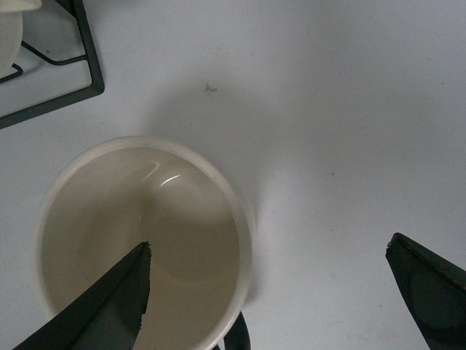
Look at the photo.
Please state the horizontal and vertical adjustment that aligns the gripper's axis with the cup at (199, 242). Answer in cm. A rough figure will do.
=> left: 3 and down: 7
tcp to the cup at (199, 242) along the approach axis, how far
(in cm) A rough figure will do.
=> 8
